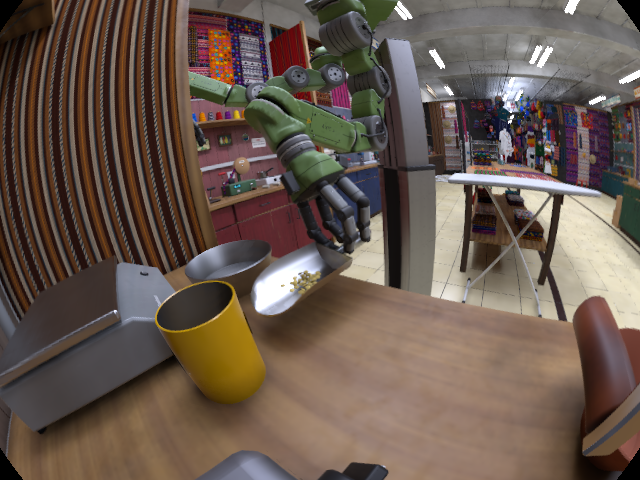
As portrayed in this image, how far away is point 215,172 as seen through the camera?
7.209ft

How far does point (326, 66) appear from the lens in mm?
744

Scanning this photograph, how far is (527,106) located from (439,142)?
433.4 centimetres

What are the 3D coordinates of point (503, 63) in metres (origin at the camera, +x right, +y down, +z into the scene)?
(5.038, -4.846, 3.497)

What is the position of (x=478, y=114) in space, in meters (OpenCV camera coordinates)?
(6.048, -4.789, 6.392)

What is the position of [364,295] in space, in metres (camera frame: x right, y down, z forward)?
(0.065, 0.081, 0.326)

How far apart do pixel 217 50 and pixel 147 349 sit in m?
2.941

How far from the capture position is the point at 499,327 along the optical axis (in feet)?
0.664

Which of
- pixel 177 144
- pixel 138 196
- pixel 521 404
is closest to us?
pixel 521 404

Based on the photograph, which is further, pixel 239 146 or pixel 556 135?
pixel 556 135

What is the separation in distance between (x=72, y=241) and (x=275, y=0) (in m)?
4.001

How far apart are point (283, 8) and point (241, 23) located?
1.037m

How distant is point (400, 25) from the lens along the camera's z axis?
9.154ft

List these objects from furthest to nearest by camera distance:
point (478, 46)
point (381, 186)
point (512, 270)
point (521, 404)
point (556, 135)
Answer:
1. point (556, 135)
2. point (478, 46)
3. point (512, 270)
4. point (381, 186)
5. point (521, 404)

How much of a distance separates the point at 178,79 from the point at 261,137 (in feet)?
7.599

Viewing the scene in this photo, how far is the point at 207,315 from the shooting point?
0.222 meters

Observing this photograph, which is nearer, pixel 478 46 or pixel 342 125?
pixel 342 125

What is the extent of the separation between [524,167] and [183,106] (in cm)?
344.1

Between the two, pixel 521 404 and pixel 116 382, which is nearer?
pixel 521 404

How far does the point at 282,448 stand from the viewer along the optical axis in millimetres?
130

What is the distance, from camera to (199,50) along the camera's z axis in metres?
1.666

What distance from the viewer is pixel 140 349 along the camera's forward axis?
0.186 m

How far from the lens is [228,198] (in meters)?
1.861
